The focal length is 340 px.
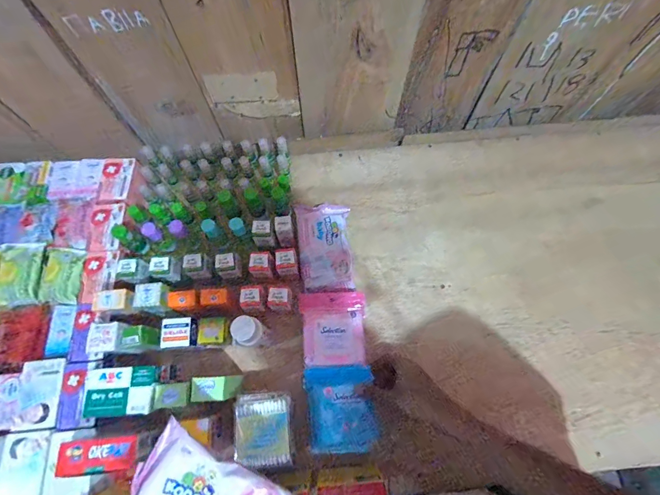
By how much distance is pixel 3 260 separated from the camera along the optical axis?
56.9cm

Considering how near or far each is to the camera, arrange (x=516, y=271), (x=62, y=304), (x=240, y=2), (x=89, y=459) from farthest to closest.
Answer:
1. (x=516, y=271)
2. (x=62, y=304)
3. (x=240, y=2)
4. (x=89, y=459)

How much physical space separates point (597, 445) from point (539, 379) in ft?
0.365

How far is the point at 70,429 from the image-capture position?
0.465 meters

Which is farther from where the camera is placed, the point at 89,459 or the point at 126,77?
the point at 126,77

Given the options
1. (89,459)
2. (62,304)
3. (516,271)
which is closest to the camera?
(89,459)

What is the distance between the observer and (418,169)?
0.691m

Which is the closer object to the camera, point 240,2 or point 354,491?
point 354,491

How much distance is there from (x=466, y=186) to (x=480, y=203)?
45 mm

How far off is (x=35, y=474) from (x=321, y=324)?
0.434m

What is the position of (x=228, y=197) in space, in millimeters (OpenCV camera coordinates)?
(-184, -90, 605)

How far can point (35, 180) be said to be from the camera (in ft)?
2.082

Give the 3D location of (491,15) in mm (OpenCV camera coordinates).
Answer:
(254, -363, 529)

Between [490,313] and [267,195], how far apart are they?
0.450 m

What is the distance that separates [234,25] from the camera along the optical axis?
50.4 cm

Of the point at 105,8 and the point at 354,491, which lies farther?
the point at 105,8

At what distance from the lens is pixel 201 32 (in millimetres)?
518

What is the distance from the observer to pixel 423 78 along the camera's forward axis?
2.025 feet

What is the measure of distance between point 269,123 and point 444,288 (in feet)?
1.572

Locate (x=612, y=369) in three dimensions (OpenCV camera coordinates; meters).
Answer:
(0.470, 0.205, 0.567)

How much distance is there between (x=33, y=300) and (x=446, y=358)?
0.702 meters

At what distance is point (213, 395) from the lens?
43.2 centimetres

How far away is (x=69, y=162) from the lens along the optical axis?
0.657 metres
